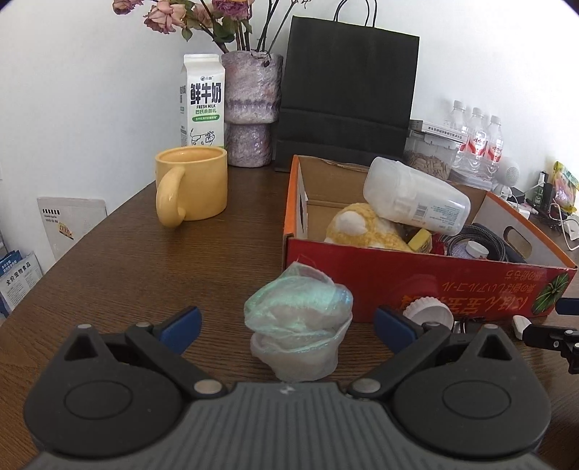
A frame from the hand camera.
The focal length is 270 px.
If a plate must go to the left of both the yellow mug and the yellow knitted toy in the image, which one must it go beside, the yellow mug or the yellow knitted toy?
Answer: The yellow mug
Which side border of the image, left or right, has more space between it and the milk carton at <202, 90>?
Answer: Right
Would a person facing the camera need to reach to their right to get the milk carton at <202, 90>?
Answer: Yes
If this image were projected onto a thin screen and watched from behind the screen, would the yellow knitted toy appear to the left or right of the yellow mug?
Answer: Left
